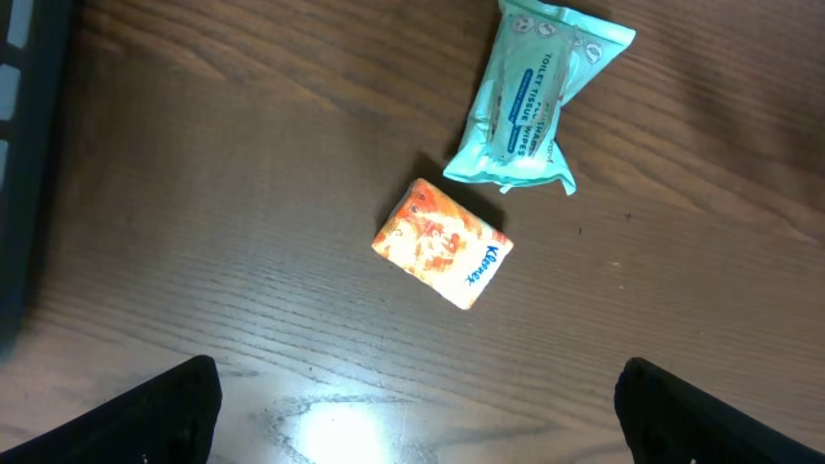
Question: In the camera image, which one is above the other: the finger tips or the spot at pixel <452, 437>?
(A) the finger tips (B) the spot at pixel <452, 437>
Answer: (A) the finger tips

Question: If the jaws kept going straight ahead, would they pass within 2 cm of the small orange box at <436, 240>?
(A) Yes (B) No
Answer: (B) No

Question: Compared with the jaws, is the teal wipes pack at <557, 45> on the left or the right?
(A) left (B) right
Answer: (B) right

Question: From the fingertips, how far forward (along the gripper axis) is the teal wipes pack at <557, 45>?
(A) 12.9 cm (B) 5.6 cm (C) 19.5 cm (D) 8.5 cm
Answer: (C) 19.5 cm

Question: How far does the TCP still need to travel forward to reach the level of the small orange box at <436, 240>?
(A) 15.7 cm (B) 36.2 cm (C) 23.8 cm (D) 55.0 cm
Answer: (A) 15.7 cm

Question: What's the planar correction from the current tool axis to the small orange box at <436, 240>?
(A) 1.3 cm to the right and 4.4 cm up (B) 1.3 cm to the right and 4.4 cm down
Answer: (B) 1.3 cm to the right and 4.4 cm down

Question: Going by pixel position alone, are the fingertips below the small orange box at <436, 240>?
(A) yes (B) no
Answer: (A) yes

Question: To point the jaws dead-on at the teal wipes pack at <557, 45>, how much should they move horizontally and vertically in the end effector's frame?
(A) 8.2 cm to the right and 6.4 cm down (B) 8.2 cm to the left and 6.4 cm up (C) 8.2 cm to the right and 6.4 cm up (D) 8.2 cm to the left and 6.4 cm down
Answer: (C) 8.2 cm to the right and 6.4 cm up

